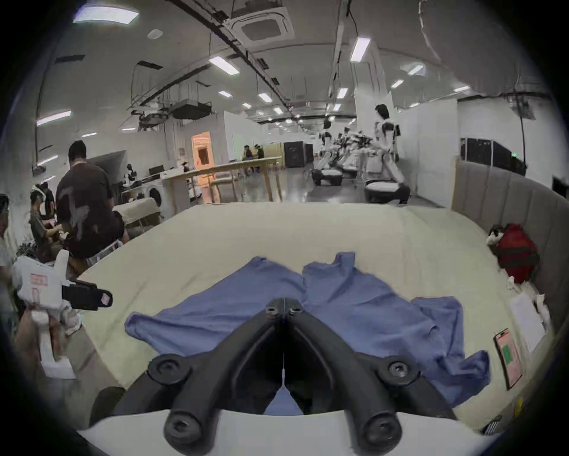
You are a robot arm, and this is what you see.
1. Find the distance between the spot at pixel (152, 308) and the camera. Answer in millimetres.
The depth is 325 mm.
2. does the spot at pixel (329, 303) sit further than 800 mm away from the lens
no
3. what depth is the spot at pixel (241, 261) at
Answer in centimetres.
About 52.1 cm from the camera.
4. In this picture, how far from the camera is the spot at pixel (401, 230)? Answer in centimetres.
About 61.0 cm from the camera.
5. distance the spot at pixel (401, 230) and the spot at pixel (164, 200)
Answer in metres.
Just about 2.884 m.
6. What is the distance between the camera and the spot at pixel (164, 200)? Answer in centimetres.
Depth: 217.3 cm.
